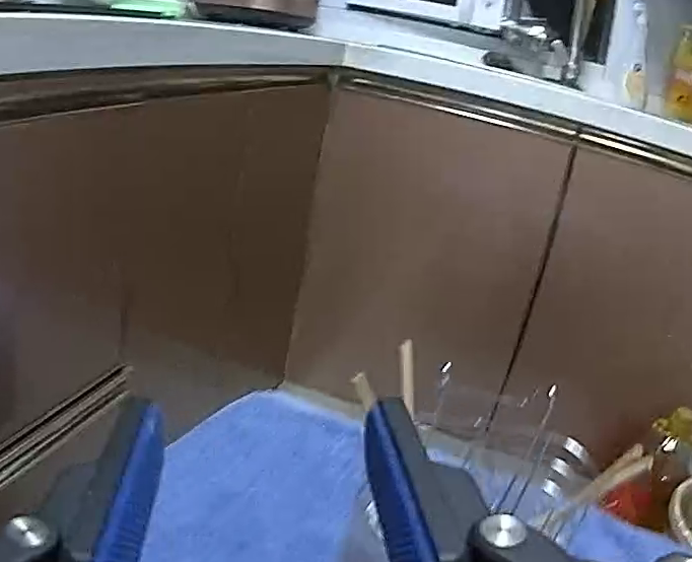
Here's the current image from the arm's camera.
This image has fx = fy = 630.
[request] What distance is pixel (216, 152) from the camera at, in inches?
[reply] 29.5 in.
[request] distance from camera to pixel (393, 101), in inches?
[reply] 42.7 in.
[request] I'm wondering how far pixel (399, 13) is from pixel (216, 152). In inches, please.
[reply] 38.4 in.
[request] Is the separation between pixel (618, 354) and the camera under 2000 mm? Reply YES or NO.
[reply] YES.
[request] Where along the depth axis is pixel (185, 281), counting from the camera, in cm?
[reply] 77.4 cm.
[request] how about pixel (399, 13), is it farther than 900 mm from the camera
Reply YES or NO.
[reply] YES.
